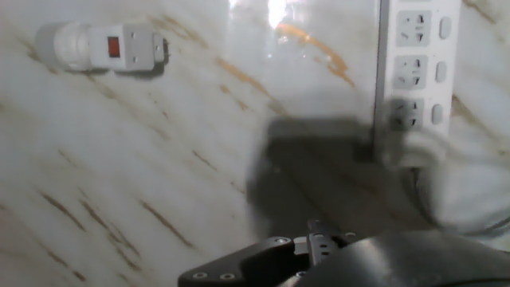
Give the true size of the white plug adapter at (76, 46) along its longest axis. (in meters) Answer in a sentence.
The overall length of the white plug adapter at (76, 46) works out to 0.128m.

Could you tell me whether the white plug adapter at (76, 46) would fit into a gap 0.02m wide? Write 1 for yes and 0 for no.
0

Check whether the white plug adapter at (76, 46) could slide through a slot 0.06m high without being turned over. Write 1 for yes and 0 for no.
0

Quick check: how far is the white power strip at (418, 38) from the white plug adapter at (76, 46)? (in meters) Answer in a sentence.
Between the white power strip at (418, 38) and the white plug adapter at (76, 46), the distance is 0.338m.

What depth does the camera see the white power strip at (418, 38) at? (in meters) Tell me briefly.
The white power strip at (418, 38) sits 0.361m from the camera.

